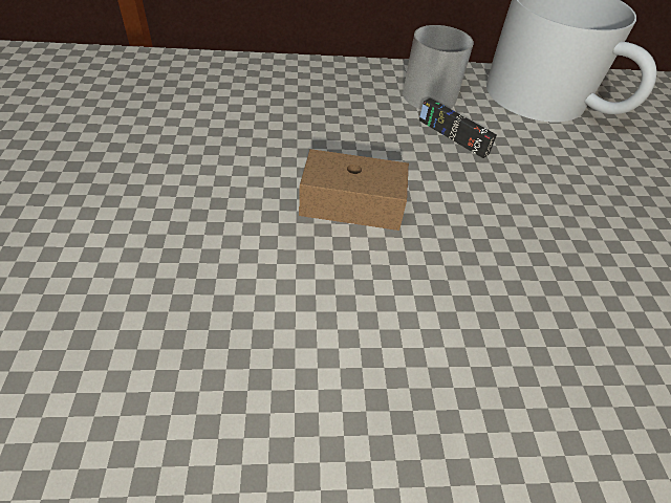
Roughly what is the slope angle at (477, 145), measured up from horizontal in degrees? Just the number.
90

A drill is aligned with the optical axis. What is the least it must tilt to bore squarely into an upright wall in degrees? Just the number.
49

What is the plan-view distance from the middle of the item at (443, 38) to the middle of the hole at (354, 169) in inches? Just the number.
6.4

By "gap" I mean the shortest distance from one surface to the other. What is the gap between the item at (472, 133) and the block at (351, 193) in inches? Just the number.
3.2

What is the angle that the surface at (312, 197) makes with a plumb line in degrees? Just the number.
0

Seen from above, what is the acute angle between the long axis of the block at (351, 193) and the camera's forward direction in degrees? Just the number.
87

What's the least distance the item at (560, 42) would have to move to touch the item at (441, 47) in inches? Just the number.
1.3

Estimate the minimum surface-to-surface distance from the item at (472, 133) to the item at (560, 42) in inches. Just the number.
2.8

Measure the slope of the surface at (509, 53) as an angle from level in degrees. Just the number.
88

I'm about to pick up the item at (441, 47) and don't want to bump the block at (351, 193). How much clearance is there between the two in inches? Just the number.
4.5

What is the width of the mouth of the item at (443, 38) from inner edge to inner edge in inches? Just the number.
1.9

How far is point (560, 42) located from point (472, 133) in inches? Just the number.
3.8

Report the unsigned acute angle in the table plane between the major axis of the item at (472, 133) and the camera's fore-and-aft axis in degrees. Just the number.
49

